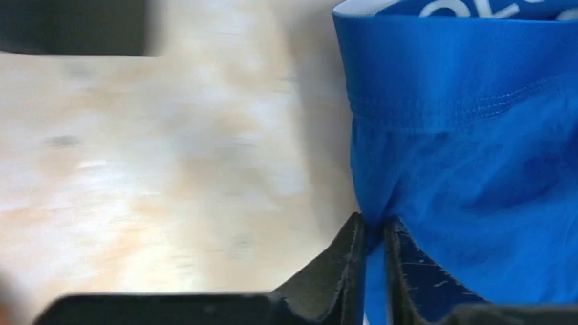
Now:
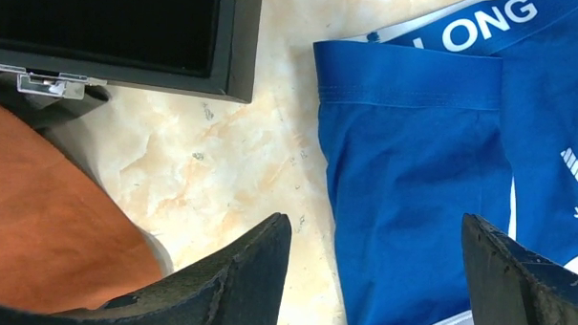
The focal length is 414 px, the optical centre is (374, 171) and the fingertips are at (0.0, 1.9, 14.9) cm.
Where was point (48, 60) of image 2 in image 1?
out of view
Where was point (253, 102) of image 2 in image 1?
[164, 56]
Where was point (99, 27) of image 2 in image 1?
out of view
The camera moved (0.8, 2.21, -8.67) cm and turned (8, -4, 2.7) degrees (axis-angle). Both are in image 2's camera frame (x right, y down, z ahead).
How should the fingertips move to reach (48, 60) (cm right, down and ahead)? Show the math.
Match in image 1: out of view, so can't triangulate
Depth by eye ≈ 14.7 cm
Right of the camera ≈ -11.8 cm
Down from the camera ≈ -4.0 cm
Offset = (right, down, depth) - fingertips = (-11.8, -4.0, 14.7) - (0.0, 1.9, 14.9) = (-11.8, -5.9, -0.2) cm
Is that point where the fingertips would close? no
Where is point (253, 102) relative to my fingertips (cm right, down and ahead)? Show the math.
Match in image 1: (164, 56)
Lens distortion: small
With the camera's turn undone = (164, 56) rotated by (-8, 4, -2.7) degrees = (201, 128)
Shift in x = 201 - 253 = -52 px
Pixels from centre = 201 - 374 = -173 px
Depth = (focal length * move right - pixels from centre * move ahead) / shift = (414 * 0.8 - (-173) * (-8.67)) / (-52) = (331.2 - 1499.91) / (-52) = -1168.71 / (-52) = 22.5 cm
Right of the camera = (x - centre x) * depth / focal length = (253 - 374) * 22.5 / 414 = -6.6 cm
Down from the camera = (y - centre y) * depth / focal length = (102 - 171) * 22.5 / 414 = -3.8 cm
Offset = (right, down, depth) - fingertips = (-6.6, -3.8, 22.5) - (0.0, 1.9, 14.9) = (-6.6, -5.7, 7.6) cm
Is that point where the fingertips would close? no
